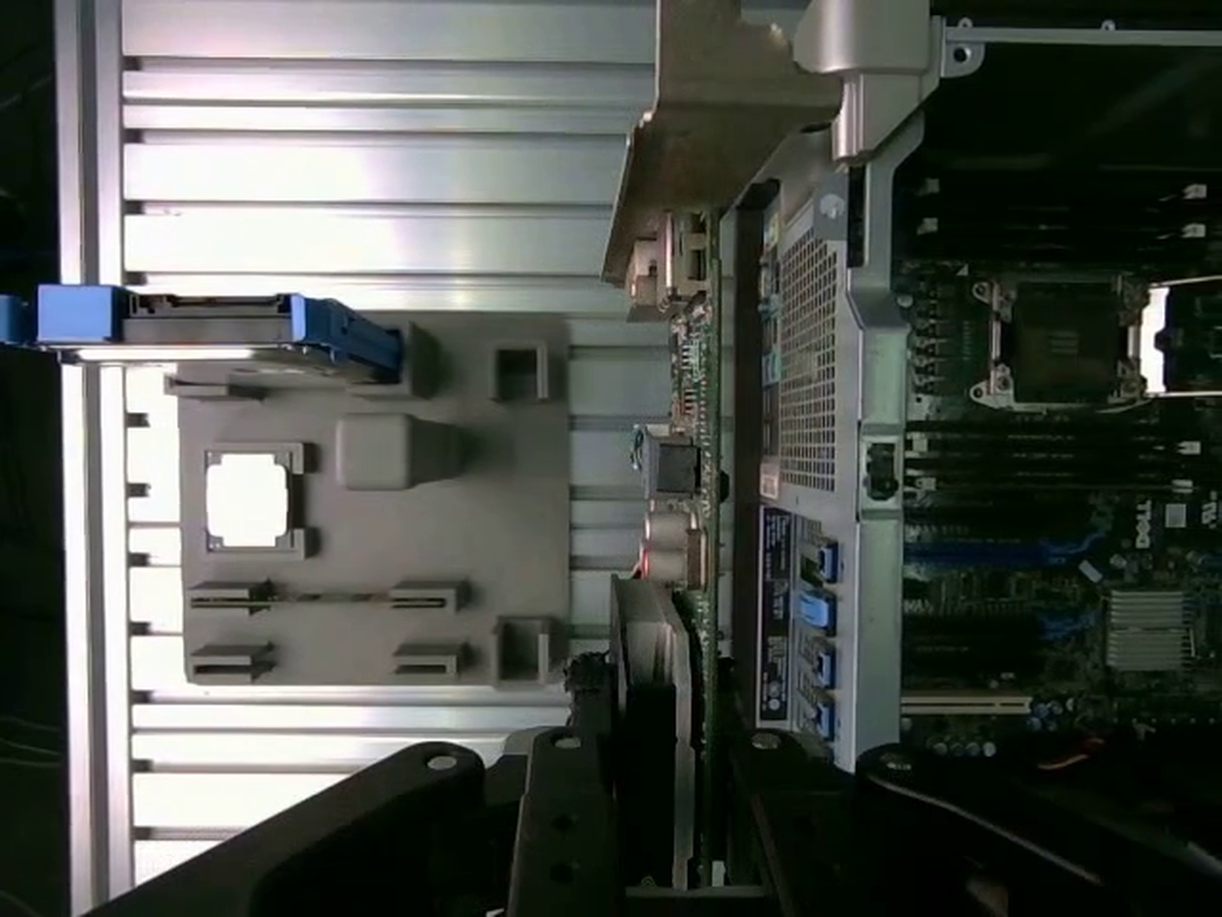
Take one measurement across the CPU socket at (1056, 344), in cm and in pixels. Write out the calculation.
Real size ≈ 8.1 cm
Edges: (990, 344), (1138, 344)
Size in the image = 1138 − 990 = 148 px
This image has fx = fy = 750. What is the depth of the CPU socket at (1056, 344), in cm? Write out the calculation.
Distance from the camera = focal length × real size / size in the image = 750 × 8.1 / 148 = 41.0 cm
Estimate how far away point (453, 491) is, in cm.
42.3
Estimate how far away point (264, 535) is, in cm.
40.6
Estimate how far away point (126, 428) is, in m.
0.43
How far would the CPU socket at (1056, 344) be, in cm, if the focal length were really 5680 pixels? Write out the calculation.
Distance from the camera = focal length × real size / size in the image = 5680 × 8.1 / 148 = 310.9 cm
